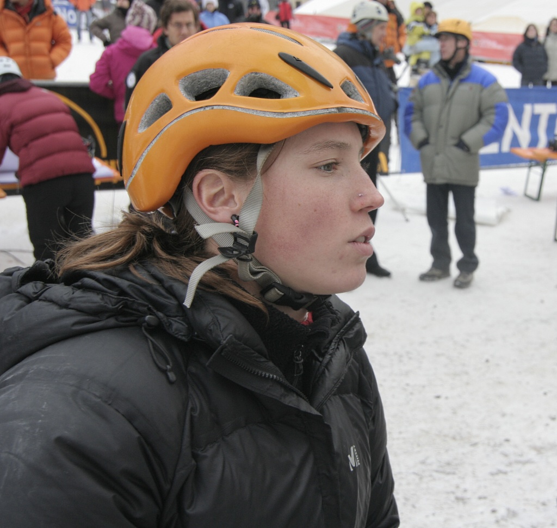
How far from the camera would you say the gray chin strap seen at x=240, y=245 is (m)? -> It's about 0.928 meters away.
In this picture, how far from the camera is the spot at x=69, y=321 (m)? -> That's 0.870 meters.
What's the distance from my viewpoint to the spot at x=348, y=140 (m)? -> Estimated at 0.945 meters.
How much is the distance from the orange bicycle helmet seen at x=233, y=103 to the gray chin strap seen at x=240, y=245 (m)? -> It's about 0.147 meters.
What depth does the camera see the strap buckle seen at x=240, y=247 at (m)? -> Estimated at 0.928 meters.
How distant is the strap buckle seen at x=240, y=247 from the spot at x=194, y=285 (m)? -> approx 0.067 meters
